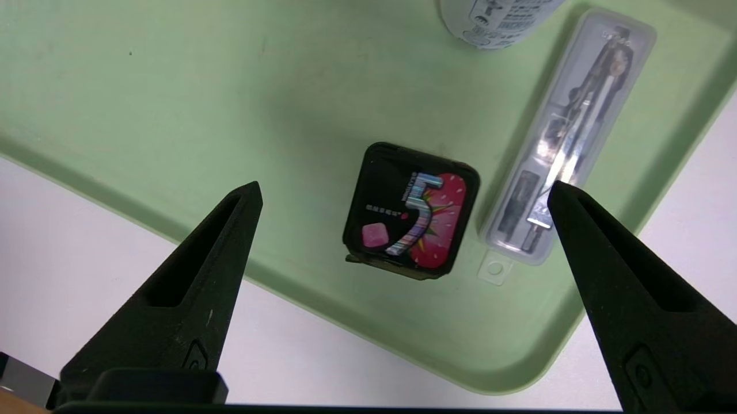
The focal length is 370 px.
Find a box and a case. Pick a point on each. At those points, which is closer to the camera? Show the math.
Box: pixel (411, 210), depth ≈ 12.9 cm
Case: pixel (567, 134), depth ≈ 18.3 cm
Comparison: 12.9 < 18.3
Answer: box
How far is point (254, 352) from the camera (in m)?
0.24
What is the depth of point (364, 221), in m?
0.13
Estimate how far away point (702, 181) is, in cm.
19.3
